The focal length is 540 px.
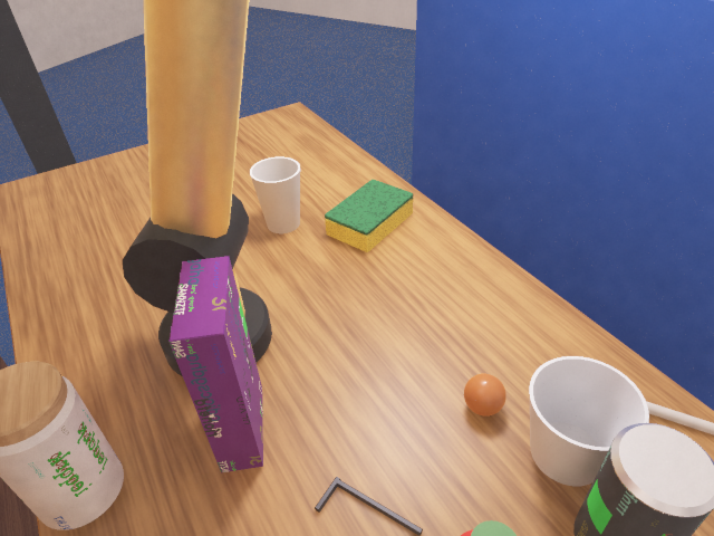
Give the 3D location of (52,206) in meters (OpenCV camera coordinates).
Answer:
(-0.481, -0.098, 0.846)

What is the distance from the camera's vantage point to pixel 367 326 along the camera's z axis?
2.032ft

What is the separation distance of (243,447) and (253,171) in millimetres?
393

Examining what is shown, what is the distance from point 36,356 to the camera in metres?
0.605

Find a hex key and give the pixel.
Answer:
(368,503)

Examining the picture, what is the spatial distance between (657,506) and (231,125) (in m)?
0.396

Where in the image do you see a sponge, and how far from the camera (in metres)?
(368, 214), 0.729 metres

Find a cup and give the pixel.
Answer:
(278, 193)

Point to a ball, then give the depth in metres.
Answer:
(484, 394), 0.498 metres

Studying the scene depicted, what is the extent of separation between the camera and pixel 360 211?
736 mm

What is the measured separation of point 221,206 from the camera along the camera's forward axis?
46.8 cm

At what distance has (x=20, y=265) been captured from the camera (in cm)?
73.4

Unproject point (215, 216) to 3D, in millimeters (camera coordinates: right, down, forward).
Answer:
(-124, -45, 469)

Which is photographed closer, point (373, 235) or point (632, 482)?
point (632, 482)

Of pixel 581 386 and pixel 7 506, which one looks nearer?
pixel 581 386

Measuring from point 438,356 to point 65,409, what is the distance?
1.170 feet

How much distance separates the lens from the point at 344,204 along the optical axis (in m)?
0.750

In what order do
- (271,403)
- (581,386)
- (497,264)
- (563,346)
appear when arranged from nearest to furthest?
(581,386) < (271,403) < (563,346) < (497,264)

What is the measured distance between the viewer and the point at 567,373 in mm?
478

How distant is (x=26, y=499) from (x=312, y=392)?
0.257m

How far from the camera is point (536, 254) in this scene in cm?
110.8
